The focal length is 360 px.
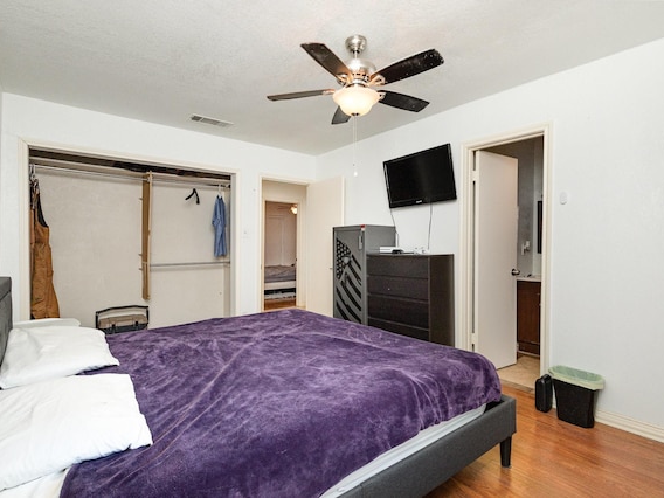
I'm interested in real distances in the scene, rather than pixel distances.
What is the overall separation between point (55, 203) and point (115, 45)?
2.61 m

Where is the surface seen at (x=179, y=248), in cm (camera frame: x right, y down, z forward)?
(-212, -1, 498)

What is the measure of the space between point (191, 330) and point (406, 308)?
1.92 m

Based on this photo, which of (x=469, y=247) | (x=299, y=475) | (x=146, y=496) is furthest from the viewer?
(x=469, y=247)

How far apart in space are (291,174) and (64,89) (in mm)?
2680

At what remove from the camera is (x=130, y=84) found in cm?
300

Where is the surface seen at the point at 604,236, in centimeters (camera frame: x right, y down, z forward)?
(196, -9, 254)

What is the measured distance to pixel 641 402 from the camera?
2380 mm

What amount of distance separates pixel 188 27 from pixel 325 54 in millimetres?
997

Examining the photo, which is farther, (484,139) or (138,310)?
(138,310)

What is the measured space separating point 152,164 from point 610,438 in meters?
4.73

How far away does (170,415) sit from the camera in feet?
4.24

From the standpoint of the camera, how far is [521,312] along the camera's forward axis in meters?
4.13

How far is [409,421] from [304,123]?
128 inches

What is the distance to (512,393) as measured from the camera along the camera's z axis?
3038 millimetres

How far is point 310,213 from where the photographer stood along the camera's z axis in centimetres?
533

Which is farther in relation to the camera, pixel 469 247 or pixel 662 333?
pixel 469 247

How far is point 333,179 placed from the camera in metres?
4.88

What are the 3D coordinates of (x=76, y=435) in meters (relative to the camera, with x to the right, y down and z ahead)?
(-0.72, 0.53, 1.01)

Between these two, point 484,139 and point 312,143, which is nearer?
point 484,139

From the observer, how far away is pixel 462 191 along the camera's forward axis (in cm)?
343

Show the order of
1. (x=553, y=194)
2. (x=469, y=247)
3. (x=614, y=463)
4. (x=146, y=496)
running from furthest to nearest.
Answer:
(x=469, y=247)
(x=553, y=194)
(x=614, y=463)
(x=146, y=496)

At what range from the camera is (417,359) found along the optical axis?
1.87 m
